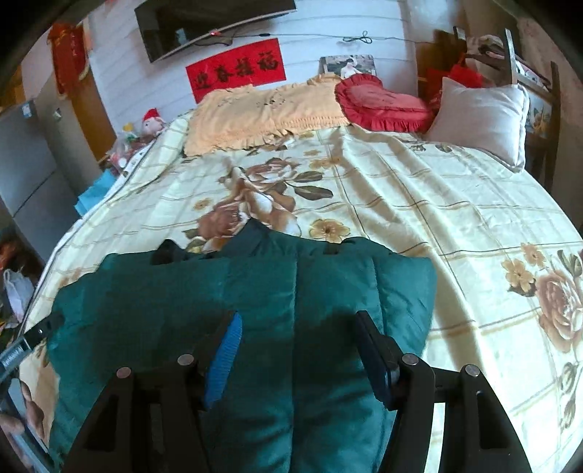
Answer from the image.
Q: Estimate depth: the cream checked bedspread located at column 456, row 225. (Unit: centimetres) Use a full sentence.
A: In this image, the depth of the cream checked bedspread located at column 456, row 225 is roughly 24.7 centimetres.
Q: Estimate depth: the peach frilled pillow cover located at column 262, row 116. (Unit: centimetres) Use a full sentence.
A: In this image, the depth of the peach frilled pillow cover located at column 262, row 116 is roughly 71.4 centimetres.
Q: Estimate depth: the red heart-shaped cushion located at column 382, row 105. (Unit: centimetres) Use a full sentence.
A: In this image, the depth of the red heart-shaped cushion located at column 382, row 105 is roughly 60.5 centimetres.
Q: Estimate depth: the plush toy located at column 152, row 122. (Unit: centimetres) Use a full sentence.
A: In this image, the depth of the plush toy located at column 152, row 122 is roughly 87.6 centimetres.
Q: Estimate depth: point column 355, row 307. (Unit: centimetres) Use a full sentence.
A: In this image, the depth of point column 355, row 307 is roughly 13.1 centimetres.
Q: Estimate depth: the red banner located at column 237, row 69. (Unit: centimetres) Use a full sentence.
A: In this image, the depth of the red banner located at column 237, row 69 is roughly 78.6 centimetres.
